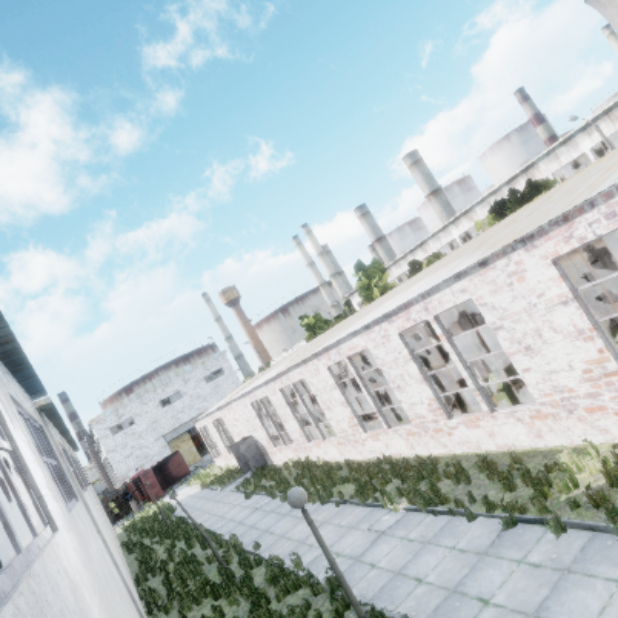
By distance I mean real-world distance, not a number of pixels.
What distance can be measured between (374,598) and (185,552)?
46.9ft

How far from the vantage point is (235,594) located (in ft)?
50.9

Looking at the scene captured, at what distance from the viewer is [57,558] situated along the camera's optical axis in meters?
4.53

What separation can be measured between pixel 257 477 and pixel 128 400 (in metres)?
39.3

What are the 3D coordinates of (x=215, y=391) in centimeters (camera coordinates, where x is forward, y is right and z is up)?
(6853, -1242, -1105)

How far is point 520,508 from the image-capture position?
1039cm

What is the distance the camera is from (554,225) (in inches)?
385

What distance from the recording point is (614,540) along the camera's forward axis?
8.12 m

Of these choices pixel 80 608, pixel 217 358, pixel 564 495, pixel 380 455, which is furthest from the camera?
pixel 217 358

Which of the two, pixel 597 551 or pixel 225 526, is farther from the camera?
pixel 225 526

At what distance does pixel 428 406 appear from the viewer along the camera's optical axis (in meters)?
16.1

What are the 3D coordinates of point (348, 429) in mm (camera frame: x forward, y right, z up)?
(21704, 1786, -5205)

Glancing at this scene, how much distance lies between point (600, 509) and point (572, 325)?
368cm

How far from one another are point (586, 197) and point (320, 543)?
7.75m

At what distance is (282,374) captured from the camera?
82.5 ft

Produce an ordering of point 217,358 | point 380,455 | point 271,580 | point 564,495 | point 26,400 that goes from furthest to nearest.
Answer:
point 217,358 > point 380,455 > point 271,580 > point 26,400 > point 564,495

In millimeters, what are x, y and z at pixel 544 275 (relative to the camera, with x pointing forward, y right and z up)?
(10485, 5184, 733)

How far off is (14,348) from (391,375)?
37.6 ft

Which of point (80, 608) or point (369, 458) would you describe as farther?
point (369, 458)

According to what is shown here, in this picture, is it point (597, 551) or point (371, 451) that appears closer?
point (597, 551)

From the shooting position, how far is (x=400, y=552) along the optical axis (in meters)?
12.0

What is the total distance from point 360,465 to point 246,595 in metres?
6.58

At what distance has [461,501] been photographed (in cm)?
1216
